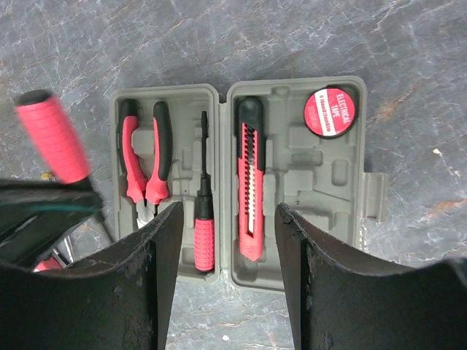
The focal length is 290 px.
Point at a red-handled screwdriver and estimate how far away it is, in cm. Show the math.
Pixel: (41, 113)
Edges: (30, 92), (80, 186)
Apparent size = sqrt((80 - 30)^2 + (186 - 92)^2) = 106 px
Real size ≈ 6.0 cm
Distance from the camera = focal length * real size / apparent size = 290 * 6.0 / 106 = 16.4 cm
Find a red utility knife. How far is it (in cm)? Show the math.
Pixel: (250, 112)
Edges: (251, 97), (251, 259)
Apparent size = 259 - 97 = 162 px
Real size ≈ 15.9 cm
Distance from the camera = focal length * real size / apparent size = 290 * 15.9 / 162 = 28.5 cm
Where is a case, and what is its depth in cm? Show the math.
Pixel: (314, 174)
Edges: (115, 194), (386, 180)
Apparent size = sqrt((386 - 115)^2 + (194 - 180)^2) = 271 px
Real size ≈ 26.5 cm
Distance from the camera = focal length * real size / apparent size = 290 * 26.5 / 271 = 28.4 cm
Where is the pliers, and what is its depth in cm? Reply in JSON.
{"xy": [147, 193], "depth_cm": 30.0}
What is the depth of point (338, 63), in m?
0.26
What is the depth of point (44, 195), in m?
0.17
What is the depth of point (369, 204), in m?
0.24
